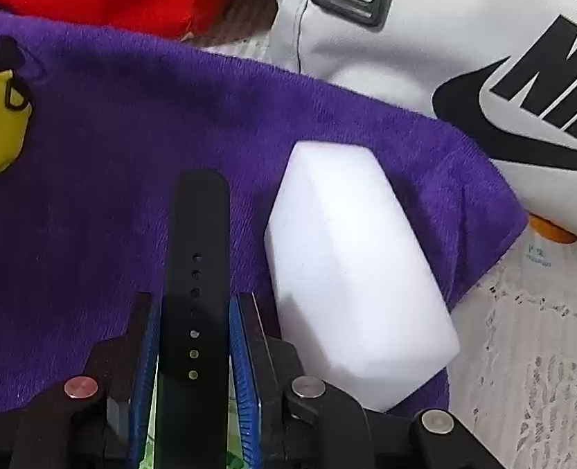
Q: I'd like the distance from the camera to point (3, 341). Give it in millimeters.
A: 143 mm
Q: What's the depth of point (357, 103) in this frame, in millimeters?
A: 175 mm
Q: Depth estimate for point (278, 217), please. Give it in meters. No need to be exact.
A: 0.15 m
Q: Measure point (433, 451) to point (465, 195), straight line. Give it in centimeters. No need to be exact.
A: 11 cm
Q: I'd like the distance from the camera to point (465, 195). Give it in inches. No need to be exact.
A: 6 in
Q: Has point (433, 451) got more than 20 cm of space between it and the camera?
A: no
